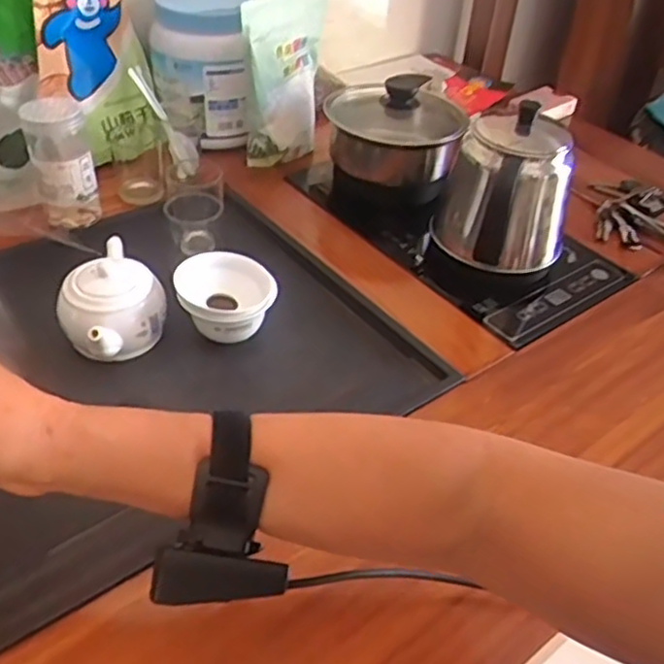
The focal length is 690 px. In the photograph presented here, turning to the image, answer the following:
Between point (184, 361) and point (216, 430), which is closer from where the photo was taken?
point (216, 430)

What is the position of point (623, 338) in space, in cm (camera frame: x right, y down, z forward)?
(25.2, 0.5, 59.8)

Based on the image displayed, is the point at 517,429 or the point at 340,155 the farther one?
the point at 340,155

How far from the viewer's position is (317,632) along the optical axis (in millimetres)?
406

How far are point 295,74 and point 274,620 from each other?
500 millimetres

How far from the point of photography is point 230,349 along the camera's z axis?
0.573 meters

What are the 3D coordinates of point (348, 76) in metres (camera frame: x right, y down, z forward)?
(0.019, -0.309, 0.838)

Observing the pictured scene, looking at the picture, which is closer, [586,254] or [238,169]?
[586,254]

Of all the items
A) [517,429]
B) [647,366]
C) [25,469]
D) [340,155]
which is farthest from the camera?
[340,155]

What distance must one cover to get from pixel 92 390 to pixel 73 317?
0.059 meters

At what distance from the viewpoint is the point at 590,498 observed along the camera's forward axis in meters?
0.296

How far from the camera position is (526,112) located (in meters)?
0.514

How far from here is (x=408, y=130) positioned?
25.87 inches

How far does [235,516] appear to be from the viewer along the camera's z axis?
0.343 metres

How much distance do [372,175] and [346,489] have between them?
15.48 inches

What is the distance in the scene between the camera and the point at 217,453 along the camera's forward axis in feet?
1.114

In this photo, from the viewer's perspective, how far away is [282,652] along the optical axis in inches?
15.72

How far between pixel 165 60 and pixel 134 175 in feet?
0.389

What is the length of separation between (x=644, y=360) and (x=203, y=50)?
1.628ft

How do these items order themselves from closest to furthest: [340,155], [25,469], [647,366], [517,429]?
[25,469]
[517,429]
[647,366]
[340,155]

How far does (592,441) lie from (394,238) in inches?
9.75

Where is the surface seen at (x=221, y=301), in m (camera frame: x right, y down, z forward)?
(-0.091, -0.025, 0.572)

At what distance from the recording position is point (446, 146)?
61.4 centimetres
